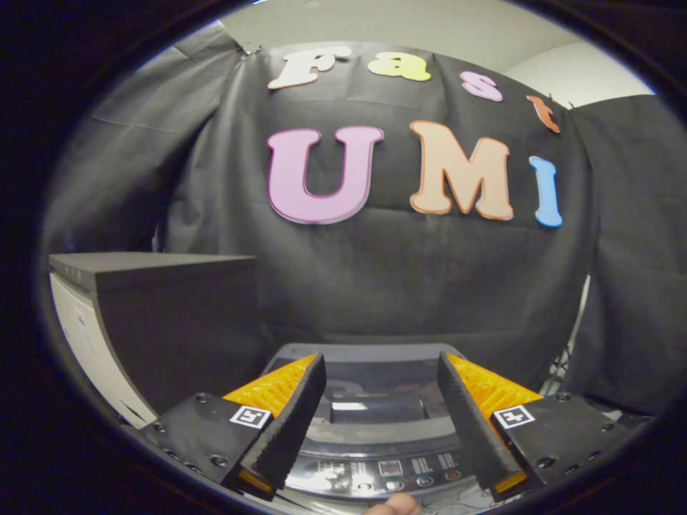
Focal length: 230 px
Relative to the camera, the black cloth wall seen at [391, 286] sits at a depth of 565 mm.
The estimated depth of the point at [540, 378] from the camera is 572 mm.
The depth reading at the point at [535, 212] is 534 mm.
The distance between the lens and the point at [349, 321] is 578 mm.
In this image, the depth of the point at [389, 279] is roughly 563 mm.
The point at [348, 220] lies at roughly 555 mm from the camera.
